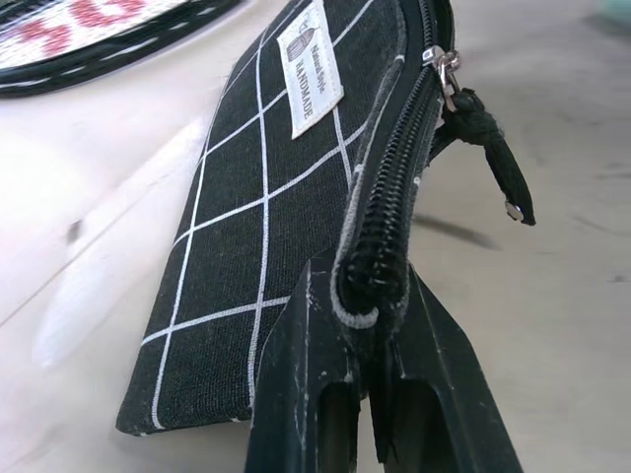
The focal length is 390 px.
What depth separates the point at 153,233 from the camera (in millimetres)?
192

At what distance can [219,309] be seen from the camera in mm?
128

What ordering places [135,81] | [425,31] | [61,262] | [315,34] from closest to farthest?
[425,31] → [315,34] → [61,262] → [135,81]

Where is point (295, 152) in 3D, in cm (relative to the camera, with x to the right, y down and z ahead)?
(-0.7, -3.1, 14.0)

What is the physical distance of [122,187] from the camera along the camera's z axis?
21.3cm

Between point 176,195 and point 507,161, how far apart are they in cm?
15.5

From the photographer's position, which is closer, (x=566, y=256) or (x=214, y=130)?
(x=566, y=256)

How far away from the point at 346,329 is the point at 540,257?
0.334 feet

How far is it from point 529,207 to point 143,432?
0.509 feet

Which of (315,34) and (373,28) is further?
(315,34)

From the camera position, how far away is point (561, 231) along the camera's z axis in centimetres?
13.7

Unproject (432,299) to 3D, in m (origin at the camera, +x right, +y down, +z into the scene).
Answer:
(0.022, 0.011, 0.073)

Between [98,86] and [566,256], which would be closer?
[566,256]

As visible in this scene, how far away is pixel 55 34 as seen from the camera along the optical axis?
34.1cm

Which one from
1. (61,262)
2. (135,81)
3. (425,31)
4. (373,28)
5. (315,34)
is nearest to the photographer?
(425,31)

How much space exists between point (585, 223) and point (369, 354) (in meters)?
0.12

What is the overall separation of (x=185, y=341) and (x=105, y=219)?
0.364 feet

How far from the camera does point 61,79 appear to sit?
30.9cm

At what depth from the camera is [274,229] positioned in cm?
13.0

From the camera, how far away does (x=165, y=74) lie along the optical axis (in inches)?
11.58

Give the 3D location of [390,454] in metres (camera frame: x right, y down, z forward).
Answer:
(0.013, 0.037, 0.065)

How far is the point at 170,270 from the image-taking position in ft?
0.56
